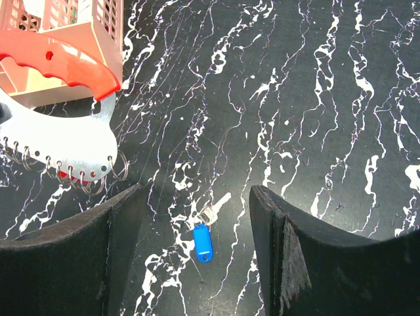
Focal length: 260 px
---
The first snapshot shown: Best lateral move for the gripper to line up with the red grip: left.
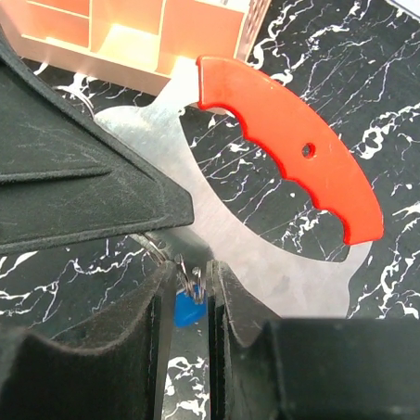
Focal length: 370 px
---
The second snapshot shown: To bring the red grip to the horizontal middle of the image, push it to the left.
